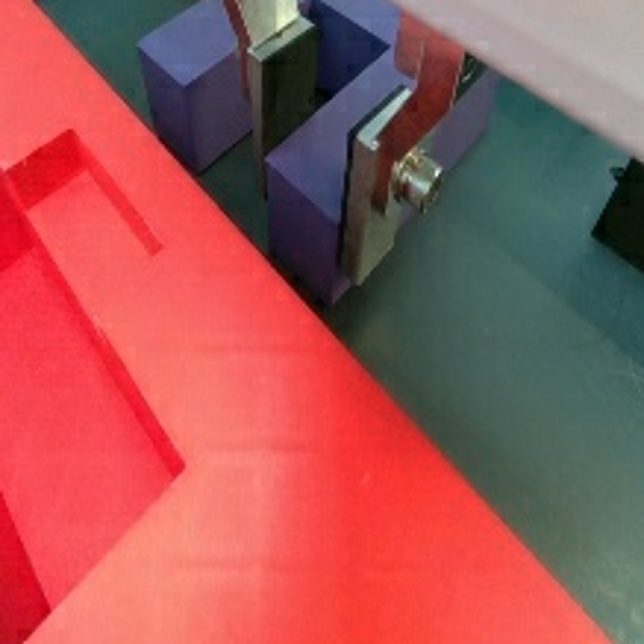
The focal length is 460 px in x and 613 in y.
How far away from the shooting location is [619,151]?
0.193 meters

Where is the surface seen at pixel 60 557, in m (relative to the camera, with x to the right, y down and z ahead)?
(-0.063, 0.042, 0.107)

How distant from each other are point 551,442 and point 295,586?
0.322ft

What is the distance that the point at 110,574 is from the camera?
0.064 m

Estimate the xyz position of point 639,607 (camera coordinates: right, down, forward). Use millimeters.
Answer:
(76, 51, 117)

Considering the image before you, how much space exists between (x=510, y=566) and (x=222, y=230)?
67 mm

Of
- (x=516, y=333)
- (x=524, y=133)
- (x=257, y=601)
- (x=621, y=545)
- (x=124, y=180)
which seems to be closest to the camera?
(x=257, y=601)

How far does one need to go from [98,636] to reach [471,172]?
171 millimetres

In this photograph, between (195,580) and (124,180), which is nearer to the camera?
(195,580)

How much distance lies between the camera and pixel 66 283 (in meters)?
0.103

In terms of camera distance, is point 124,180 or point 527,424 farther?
point 527,424

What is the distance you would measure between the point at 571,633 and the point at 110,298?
3.28 inches

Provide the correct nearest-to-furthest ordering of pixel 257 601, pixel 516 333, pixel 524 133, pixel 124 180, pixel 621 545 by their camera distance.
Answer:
pixel 257 601 < pixel 124 180 < pixel 621 545 < pixel 516 333 < pixel 524 133

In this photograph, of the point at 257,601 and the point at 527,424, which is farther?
the point at 527,424

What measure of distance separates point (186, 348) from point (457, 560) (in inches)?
1.97

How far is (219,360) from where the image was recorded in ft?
0.262

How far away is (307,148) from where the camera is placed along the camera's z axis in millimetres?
151

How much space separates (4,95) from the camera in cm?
11.1

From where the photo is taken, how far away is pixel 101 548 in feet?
0.355

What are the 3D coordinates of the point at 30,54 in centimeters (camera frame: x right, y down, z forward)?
(-8.0, -5.5, 11.9)

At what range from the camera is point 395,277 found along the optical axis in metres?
0.159

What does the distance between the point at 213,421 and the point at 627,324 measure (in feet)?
0.464

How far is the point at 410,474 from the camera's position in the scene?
0.237 feet
